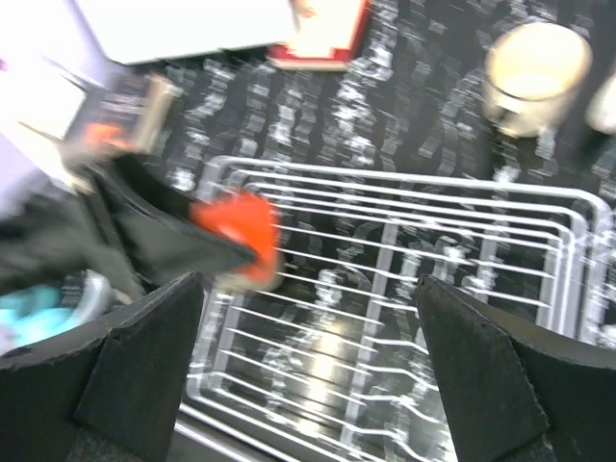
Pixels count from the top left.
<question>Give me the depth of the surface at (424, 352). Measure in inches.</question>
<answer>16.9in</answer>
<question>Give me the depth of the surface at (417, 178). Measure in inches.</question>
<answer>19.0in</answer>
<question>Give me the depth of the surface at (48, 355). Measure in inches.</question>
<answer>2.8in</answer>
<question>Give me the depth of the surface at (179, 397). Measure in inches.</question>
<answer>4.9in</answer>
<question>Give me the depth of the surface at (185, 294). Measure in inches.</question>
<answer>5.1in</answer>
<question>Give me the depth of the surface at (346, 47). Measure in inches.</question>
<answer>21.9in</answer>
